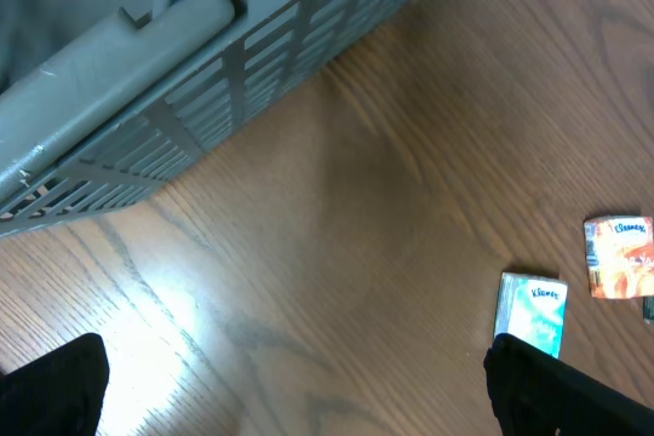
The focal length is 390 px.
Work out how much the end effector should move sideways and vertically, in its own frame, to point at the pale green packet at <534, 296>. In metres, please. right 0.213 m, down 0.140 m
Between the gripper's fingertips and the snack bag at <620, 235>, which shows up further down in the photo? the gripper's fingertips
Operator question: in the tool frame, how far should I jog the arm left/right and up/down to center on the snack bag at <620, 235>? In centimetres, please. right 29.8 cm, down 9.7 cm
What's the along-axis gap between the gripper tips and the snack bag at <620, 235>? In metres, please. 0.242 m
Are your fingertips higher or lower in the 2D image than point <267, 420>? higher
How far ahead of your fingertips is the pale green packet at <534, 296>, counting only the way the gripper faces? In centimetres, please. 20.9 cm
